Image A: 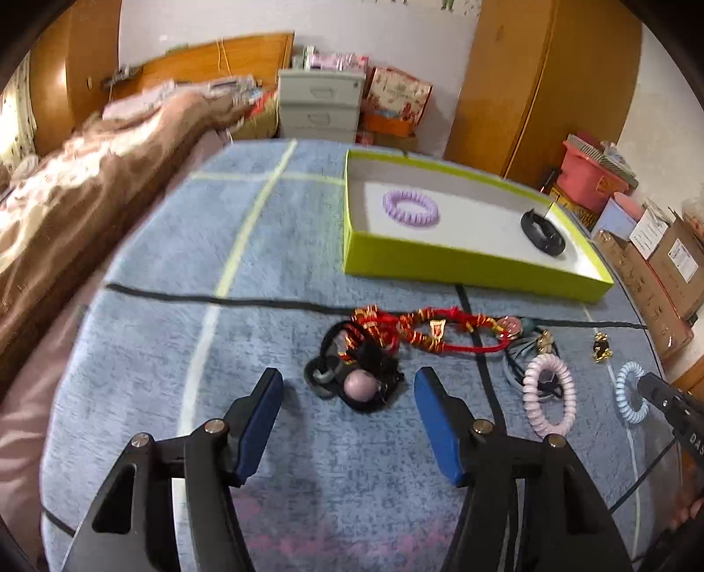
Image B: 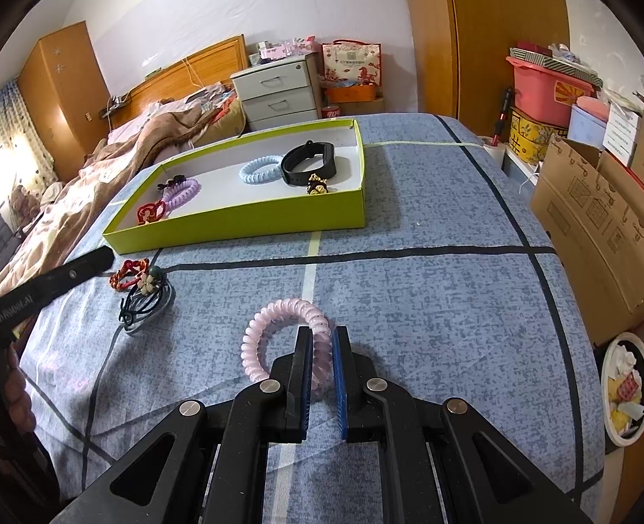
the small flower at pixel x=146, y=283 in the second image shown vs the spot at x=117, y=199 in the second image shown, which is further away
spot at x=117, y=199 in the second image shown
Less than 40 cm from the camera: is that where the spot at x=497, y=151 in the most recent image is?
no
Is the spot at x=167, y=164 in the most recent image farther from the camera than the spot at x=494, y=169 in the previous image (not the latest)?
no
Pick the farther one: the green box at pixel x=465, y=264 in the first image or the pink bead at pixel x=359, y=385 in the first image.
green box
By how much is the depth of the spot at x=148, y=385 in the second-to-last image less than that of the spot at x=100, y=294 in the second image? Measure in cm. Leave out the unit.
8.8
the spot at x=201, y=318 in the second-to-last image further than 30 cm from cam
no
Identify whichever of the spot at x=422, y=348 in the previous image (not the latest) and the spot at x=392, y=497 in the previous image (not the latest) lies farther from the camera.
spot at x=422, y=348 in the previous image (not the latest)
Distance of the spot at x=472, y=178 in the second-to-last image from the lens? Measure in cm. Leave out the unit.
25.7
